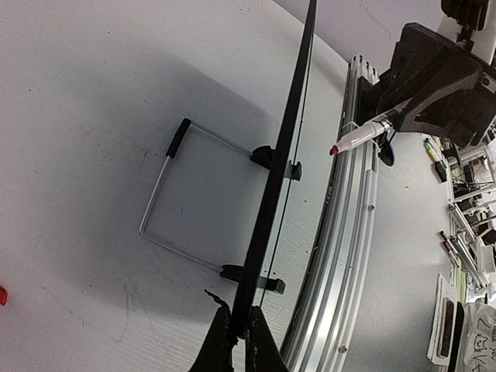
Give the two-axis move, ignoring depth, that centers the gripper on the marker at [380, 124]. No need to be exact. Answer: Right 78 mm; up 59 mm
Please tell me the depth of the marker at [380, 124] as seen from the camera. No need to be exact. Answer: 134 mm
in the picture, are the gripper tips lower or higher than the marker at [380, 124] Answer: Lower
